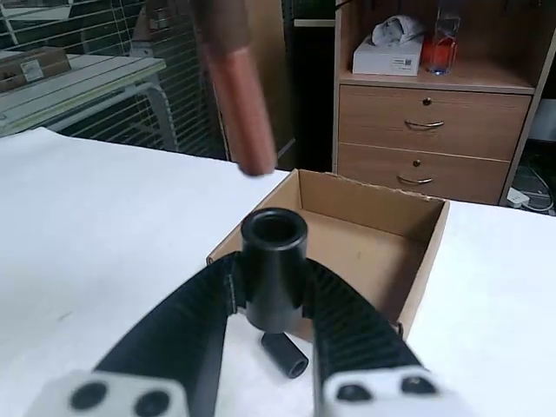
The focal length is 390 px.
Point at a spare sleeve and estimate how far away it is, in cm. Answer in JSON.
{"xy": [285, 354], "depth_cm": 27.1}
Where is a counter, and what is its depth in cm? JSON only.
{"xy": [104, 216], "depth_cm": 45.0}
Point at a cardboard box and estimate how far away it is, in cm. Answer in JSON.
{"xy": [373, 196], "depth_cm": 38.0}
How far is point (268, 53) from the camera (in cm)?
133.2
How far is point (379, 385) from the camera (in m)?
0.076
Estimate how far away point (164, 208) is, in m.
0.458
